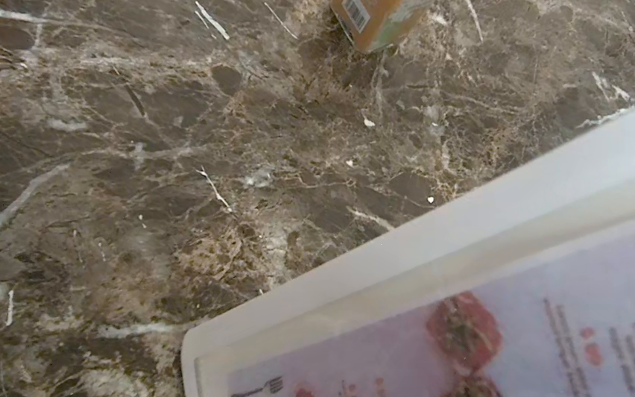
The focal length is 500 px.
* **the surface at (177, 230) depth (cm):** 23.2
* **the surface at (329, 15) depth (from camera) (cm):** 31.9
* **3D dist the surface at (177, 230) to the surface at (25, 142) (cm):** 7.1
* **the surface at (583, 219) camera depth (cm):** 9.0
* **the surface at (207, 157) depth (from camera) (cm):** 25.1
